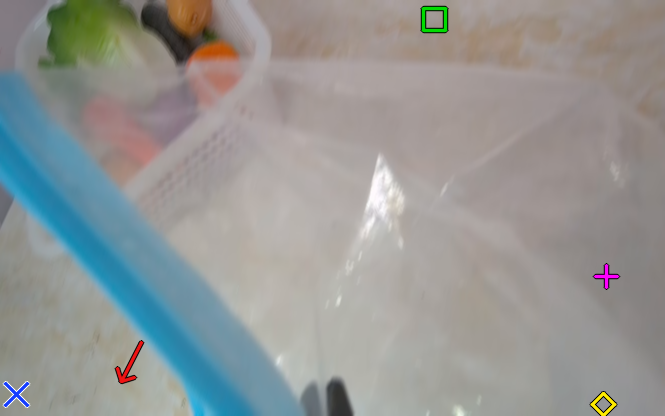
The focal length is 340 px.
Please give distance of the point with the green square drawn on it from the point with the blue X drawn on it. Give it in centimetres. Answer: 60
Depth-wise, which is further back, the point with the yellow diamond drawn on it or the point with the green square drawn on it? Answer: point with the green square drawn on it
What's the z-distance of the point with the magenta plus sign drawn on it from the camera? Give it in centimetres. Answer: 23
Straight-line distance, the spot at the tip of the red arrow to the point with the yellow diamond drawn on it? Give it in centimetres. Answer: 40
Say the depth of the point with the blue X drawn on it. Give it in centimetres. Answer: 39
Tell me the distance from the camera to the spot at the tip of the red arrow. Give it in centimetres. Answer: 34
